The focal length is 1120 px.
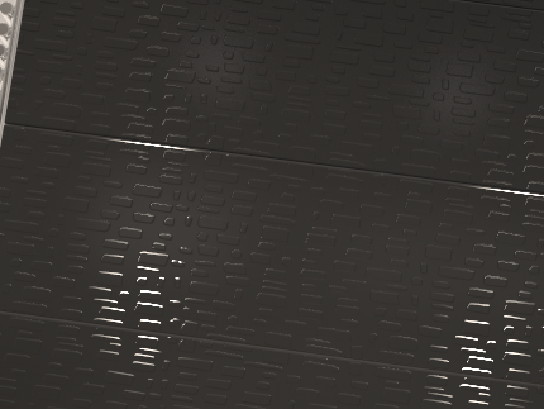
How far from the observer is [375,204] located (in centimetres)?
167

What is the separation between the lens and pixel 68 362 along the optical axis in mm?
1633

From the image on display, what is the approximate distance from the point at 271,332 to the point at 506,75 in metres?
0.52

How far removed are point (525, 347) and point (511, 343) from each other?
0.07ft

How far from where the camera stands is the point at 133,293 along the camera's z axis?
165 centimetres

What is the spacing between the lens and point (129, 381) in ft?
5.34

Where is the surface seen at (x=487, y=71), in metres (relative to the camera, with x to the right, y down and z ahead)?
(0.32, -0.20, 1.70)

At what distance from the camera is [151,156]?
5.51 ft

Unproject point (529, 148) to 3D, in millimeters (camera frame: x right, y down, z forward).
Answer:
(384, -83, 1681)

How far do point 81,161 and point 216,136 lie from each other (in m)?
0.21

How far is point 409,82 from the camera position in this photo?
5.57ft

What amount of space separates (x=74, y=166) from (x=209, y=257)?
0.81 feet

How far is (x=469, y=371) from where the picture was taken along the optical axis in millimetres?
1629

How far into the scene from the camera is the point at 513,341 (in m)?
1.64

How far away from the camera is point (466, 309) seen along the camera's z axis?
1.64 metres

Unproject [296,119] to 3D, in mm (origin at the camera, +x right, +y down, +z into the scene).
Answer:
(37, -127, 1689)

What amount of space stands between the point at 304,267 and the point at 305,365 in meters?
0.14

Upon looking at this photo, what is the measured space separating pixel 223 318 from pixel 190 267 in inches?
3.5
